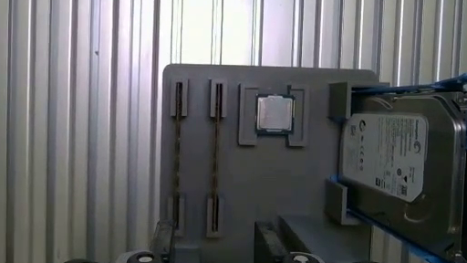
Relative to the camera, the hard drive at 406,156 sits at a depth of 24.6 centimetres.
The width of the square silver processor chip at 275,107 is 3.3 centimetres.
